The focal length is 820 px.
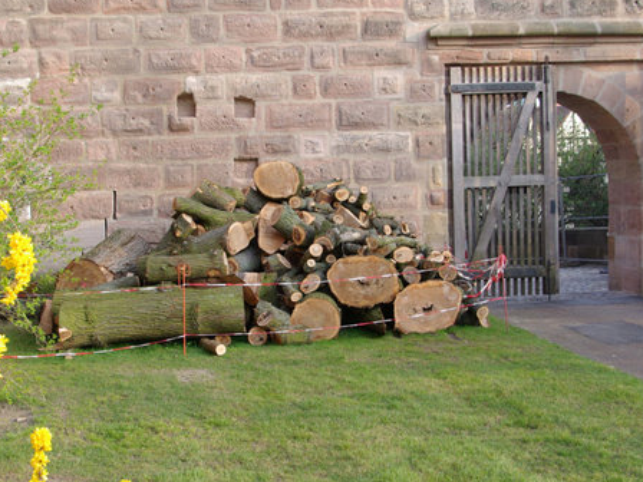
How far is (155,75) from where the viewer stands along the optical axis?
30.1ft

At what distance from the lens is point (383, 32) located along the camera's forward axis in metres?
9.41

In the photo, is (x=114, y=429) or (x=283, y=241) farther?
(x=283, y=241)

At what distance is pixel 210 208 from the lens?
26.4ft

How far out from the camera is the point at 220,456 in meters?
3.99

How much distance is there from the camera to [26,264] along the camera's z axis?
1831mm

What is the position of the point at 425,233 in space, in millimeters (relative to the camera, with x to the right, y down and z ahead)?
(1192, -90, 9530)

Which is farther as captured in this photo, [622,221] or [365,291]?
[622,221]

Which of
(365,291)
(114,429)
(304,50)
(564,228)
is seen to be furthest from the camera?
(564,228)

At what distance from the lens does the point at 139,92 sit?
30.0ft

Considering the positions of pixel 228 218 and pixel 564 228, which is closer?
pixel 228 218

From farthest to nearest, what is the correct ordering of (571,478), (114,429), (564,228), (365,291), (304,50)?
(564,228) → (304,50) → (365,291) → (114,429) → (571,478)

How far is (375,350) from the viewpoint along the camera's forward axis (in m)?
6.68

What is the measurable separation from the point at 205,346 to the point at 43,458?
480 centimetres

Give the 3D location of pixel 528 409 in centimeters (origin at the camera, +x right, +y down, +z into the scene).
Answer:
(119, 97, 478)

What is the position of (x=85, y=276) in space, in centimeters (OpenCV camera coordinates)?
(-220, 33, 755)

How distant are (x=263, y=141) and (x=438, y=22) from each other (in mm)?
2426

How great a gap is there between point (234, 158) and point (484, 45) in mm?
3156

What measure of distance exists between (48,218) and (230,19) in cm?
339

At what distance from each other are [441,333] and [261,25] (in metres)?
4.15

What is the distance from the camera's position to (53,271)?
8.38 metres

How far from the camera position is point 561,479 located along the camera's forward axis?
364cm

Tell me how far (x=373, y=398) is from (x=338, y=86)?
506 centimetres
